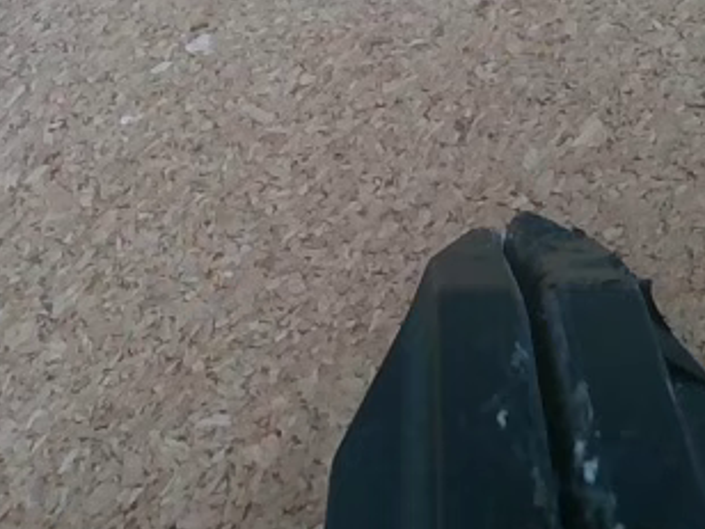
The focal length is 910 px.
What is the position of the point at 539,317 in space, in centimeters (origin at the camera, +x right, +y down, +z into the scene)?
(1.6, 0.5, 7.8)

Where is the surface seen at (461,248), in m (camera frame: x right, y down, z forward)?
(0.011, -0.002, 0.094)

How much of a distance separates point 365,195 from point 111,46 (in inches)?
2.08

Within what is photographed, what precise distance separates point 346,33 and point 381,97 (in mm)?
15

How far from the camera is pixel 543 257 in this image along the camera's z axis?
3.50 inches

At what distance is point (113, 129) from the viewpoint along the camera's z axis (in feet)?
0.430

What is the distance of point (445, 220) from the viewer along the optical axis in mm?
112

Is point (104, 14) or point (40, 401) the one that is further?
point (104, 14)

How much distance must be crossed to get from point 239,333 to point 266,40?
0.051 m

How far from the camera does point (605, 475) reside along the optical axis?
60 millimetres

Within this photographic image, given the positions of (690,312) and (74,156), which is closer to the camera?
(690,312)

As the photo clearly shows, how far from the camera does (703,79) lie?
0.386 ft

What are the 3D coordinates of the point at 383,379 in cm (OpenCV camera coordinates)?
(0.3, 1.0, 8.0)

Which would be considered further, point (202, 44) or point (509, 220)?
point (202, 44)

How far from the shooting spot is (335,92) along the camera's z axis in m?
0.128

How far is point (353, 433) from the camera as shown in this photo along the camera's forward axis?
0.077 meters

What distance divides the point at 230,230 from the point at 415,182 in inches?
0.96

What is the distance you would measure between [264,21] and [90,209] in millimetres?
40

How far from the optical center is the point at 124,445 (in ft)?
0.339

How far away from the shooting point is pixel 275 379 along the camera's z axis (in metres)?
0.105
